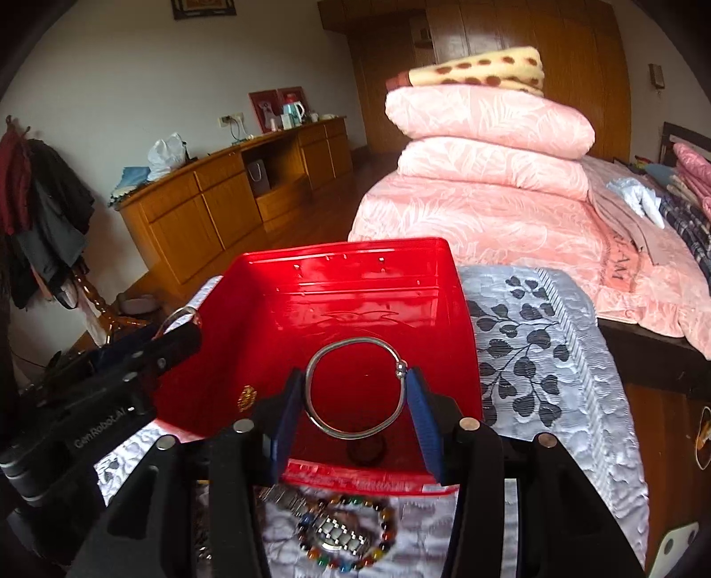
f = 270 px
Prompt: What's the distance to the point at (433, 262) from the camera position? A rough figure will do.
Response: ~28 cm

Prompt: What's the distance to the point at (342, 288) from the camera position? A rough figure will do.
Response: ~33 cm

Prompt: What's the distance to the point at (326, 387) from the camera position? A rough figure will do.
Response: ~23 cm

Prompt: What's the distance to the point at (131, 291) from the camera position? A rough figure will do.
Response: ~136 cm

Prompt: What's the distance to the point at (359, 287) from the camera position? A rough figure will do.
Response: ~32 cm

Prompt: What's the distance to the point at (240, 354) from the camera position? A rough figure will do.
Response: ~28 cm

